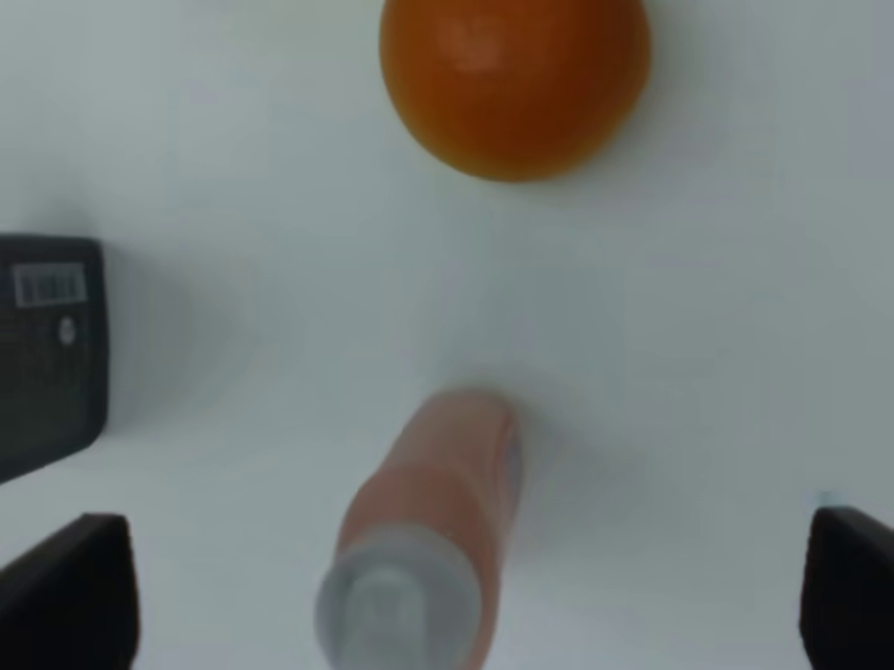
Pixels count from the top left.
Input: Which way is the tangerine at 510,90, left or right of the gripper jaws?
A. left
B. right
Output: B
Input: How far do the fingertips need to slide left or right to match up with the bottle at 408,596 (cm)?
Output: 1.1cm to the left
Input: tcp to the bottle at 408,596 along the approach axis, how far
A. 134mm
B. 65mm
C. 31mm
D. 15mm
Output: D
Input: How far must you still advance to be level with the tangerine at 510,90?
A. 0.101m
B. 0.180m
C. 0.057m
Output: A
